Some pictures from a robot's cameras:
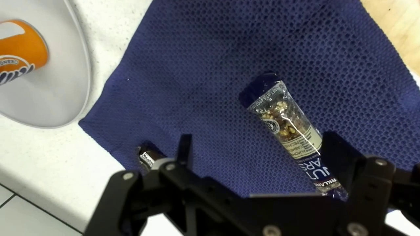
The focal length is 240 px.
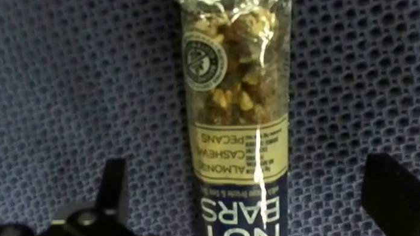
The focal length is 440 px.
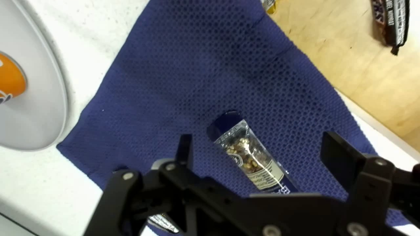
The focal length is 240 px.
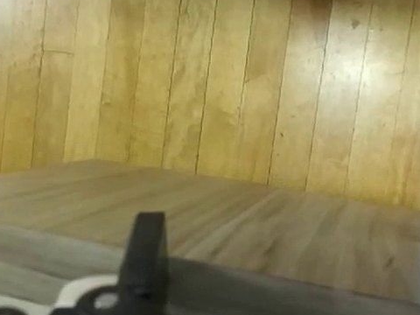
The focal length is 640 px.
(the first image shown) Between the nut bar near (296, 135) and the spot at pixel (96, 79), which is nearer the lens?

nut bar near (296, 135)

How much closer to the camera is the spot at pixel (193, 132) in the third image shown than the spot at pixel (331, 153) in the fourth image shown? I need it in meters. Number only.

0.680

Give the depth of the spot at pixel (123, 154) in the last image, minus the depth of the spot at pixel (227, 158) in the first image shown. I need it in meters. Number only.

0.740

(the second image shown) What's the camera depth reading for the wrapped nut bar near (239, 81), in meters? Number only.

0.148

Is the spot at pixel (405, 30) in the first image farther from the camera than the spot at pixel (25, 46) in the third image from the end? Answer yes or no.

Yes.

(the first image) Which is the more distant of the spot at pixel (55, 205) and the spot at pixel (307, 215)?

spot at pixel (55, 205)

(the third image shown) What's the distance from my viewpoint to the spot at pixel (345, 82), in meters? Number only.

0.350

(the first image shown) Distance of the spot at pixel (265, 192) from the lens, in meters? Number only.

0.305

